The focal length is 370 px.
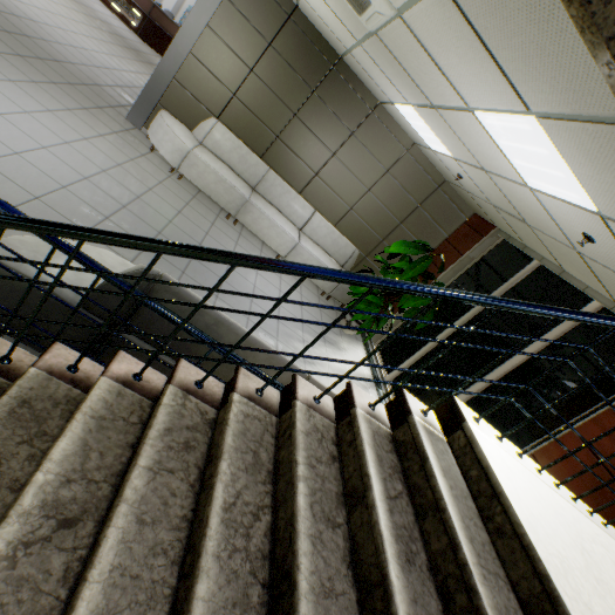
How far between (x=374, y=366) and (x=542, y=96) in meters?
1.88

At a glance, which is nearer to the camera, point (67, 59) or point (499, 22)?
point (499, 22)

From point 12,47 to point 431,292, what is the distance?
7196 millimetres

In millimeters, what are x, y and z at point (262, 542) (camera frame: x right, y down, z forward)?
(-179, 950, 1484)

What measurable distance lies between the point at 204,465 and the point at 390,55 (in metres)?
4.39

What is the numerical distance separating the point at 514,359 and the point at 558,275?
1.50 metres

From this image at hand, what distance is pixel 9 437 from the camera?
1.59 metres

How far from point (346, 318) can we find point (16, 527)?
610 centimetres

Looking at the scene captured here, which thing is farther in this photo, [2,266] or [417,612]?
[2,266]

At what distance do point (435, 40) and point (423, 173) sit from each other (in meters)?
4.89

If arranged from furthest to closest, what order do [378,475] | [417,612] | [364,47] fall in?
[364,47]
[378,475]
[417,612]

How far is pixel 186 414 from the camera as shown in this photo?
1.90 m

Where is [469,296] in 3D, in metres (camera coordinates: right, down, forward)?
(0.81, -0.05, 1.87)

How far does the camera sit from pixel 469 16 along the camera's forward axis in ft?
7.33

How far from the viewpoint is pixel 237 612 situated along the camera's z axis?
48.4 inches

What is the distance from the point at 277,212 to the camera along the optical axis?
23.9 ft

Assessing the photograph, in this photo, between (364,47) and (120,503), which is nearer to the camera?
(120,503)

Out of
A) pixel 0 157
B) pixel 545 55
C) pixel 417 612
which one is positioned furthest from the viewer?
pixel 0 157

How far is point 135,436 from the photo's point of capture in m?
1.81

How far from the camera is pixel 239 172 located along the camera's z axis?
7.14m

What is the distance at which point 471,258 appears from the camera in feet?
23.9

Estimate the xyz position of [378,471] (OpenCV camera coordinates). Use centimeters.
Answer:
(35, 80, 179)

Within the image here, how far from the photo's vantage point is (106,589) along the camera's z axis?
3.84ft
